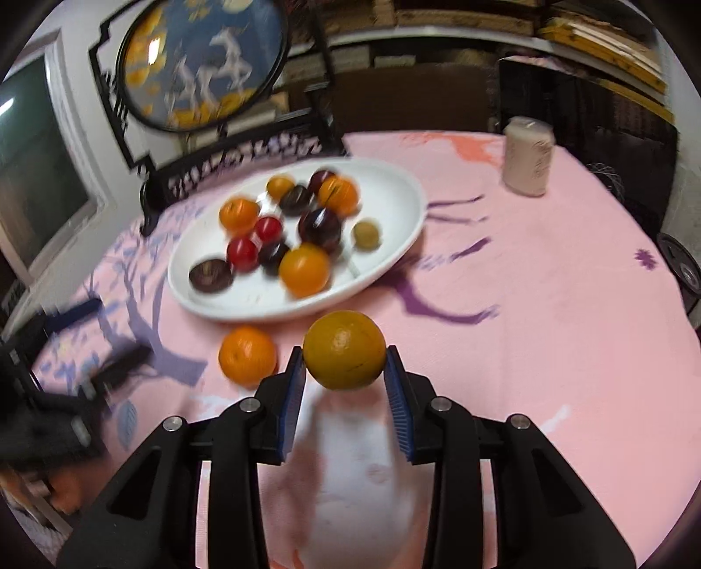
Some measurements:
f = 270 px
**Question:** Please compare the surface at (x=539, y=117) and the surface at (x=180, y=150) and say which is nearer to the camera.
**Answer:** the surface at (x=180, y=150)

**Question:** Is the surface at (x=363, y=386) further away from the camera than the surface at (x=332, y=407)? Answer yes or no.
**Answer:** no

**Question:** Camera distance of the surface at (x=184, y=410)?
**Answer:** 0.154 m

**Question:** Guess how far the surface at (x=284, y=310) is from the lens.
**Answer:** 0.156 m

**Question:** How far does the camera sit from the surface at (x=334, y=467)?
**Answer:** 0.121 m

